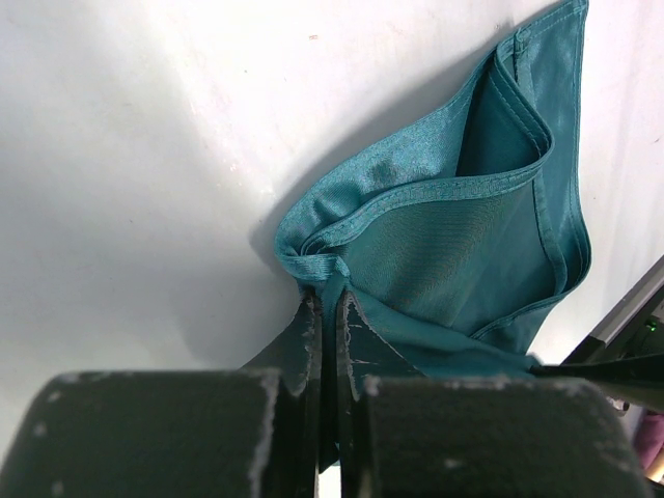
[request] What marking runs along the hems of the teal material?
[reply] Lines of stitching
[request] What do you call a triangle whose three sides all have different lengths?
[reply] It is called a scalene triangle.
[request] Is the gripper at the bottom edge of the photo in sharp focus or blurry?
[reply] Blurry
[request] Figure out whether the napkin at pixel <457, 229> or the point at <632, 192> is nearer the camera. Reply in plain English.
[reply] The napkin at pixel <457, 229>, it seems.
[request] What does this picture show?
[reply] A dark gripper is holding a bunched-up piece of fabric over a pale, flat surface.
